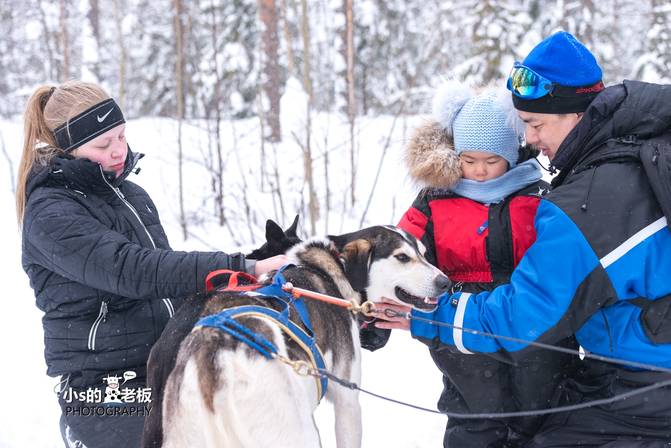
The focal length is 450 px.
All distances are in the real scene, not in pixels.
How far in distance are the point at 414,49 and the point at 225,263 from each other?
75.6 feet

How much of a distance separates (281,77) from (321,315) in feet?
23.4

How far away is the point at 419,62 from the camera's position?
23.3 feet

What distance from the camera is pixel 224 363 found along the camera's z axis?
1.63m

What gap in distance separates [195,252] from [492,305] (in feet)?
5.11

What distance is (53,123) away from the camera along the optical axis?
2.54 metres

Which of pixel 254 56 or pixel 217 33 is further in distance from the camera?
pixel 254 56

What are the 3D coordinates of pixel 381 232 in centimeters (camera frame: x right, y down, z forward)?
(28, 5, 274)

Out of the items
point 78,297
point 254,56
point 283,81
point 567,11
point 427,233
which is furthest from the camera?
point 567,11

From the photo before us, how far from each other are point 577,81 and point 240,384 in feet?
6.55

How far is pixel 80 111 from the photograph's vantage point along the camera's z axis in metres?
2.52

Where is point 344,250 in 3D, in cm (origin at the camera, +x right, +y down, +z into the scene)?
(6, 16, 268)

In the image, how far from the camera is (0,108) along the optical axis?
24.5 metres

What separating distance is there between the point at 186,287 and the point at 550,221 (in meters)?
1.79

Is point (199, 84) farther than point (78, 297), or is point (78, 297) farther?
point (199, 84)

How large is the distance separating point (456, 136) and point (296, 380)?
1694 millimetres

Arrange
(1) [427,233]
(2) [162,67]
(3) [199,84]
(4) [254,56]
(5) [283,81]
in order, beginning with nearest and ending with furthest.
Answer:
(1) [427,233] < (5) [283,81] < (3) [199,84] < (4) [254,56] < (2) [162,67]

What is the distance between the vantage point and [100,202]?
2541mm

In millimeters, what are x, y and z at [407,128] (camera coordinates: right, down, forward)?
(490, -647, 3051)

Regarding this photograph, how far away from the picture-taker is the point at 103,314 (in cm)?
239

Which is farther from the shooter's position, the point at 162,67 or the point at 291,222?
the point at 162,67

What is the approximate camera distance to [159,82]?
22516 mm

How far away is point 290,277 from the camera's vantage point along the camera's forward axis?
2357 millimetres
